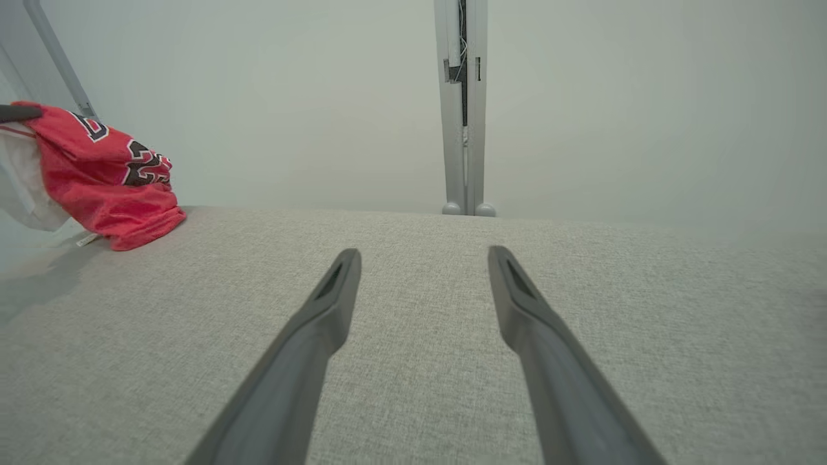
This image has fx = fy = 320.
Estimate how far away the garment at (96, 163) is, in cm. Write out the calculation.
True span ~ 10.5 cm
Edges: (62, 206), (121, 132)
Apparent span = sqrt((121 - 62)**2 + (206 - 132)**2) = 95 px
Depth = focal length * true span / apparent span = 320 * 10.5 / 95 = 35.4 cm
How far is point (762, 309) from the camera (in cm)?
19.4
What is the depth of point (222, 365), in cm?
19.5
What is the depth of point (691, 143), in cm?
47.8
